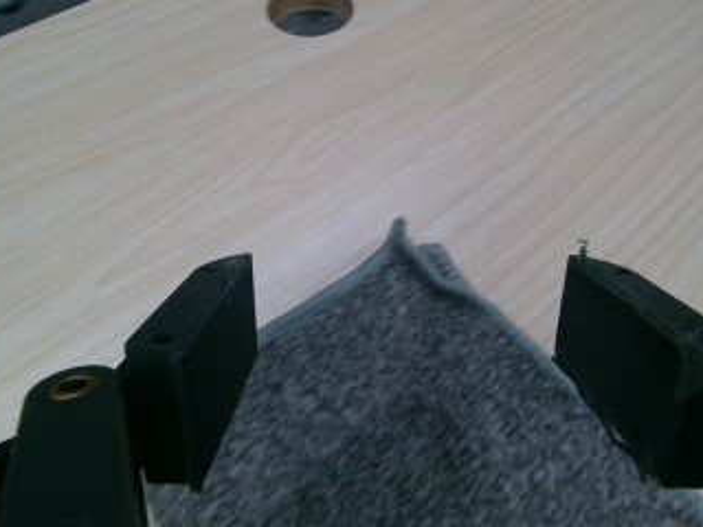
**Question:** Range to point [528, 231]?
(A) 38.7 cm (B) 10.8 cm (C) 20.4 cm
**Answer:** C

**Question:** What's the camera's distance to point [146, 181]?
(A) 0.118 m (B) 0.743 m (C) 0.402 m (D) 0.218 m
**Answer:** D

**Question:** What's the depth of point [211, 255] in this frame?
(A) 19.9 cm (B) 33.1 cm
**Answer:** A

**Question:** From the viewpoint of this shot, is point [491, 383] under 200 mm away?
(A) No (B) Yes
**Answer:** B

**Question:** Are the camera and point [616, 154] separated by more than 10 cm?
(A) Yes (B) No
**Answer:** A

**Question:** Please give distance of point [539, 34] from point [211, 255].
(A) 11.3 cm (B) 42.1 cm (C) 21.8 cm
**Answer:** C

